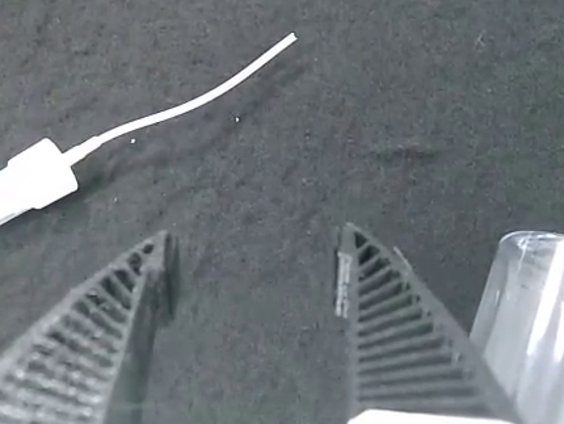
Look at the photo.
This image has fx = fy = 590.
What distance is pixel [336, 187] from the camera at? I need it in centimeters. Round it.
It's roughly 25 cm from the lens.
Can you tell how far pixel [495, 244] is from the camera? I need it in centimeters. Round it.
I'd estimate 24 cm.
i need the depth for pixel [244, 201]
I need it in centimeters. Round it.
Looks like 25 cm.
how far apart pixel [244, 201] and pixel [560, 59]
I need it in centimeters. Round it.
roughly 15 cm
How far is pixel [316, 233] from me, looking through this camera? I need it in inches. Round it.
10 in or so.
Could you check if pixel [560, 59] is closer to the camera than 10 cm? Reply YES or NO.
NO.
